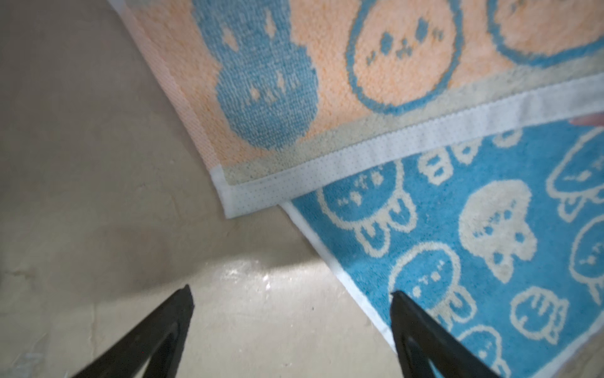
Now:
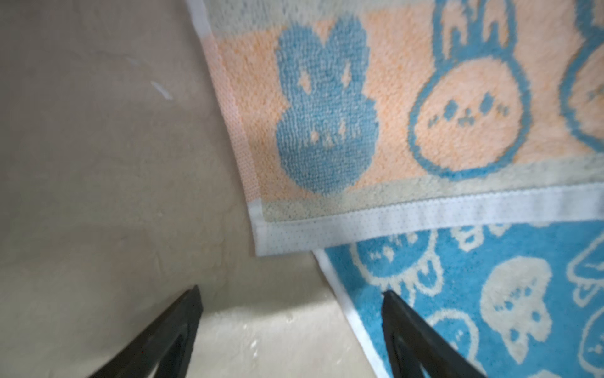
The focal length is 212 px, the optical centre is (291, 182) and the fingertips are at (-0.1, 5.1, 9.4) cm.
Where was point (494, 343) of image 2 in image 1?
[476, 268]
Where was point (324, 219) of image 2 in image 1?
[283, 173]
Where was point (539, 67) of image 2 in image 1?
out of view
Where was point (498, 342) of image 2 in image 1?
[481, 266]
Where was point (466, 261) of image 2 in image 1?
[438, 194]
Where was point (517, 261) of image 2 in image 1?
[492, 186]
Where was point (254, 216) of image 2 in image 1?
[218, 182]
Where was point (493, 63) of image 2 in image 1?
out of view
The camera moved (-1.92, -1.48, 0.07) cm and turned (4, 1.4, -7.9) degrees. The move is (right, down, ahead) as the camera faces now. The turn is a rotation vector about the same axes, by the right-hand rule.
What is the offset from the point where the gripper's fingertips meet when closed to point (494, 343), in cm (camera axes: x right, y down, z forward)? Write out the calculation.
Match in image 1: (476, 268)
Lens distortion: small
Without the rotation = (476, 268) rotated by (-4, -1.4, 7.9) degrees = (459, 309)
Shift in x = 459 − 494 = -35 px
Pixels from centre = 459 − 291 = 168 px
Depth = (focal length × move right − pixels from centre × move ahead) ÷ shift = (212 × (-1.92) − 168 × 0.07) ÷ (-35) = (-407.04 − 11.76) ÷ (-35) = -418.8 ÷ (-35) = 12.0 cm
Right of the camera ≈ 11.5 cm
Down from the camera ≈ 8.5 cm
Offset = (right, down, depth) − fingertips = (11.5, 8.5, 12.0) − (-0.1, 5.1, 9.4) = (11.6, 3.4, 2.6) cm
Between the fingers? no
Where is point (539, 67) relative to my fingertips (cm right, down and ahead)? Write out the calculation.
Match in image 1: out of view, so can't triangulate
Depth ≈ 9.2 cm
Right of the camera ≈ 10.8 cm
Down from the camera ≈ -4.7 cm
Offset = (right, down, depth) − fingertips = (10.8, -4.7, 9.2) − (-0.1, 5.1, 9.4) = (10.9, -9.8, -0.2) cm
Between the fingers? no
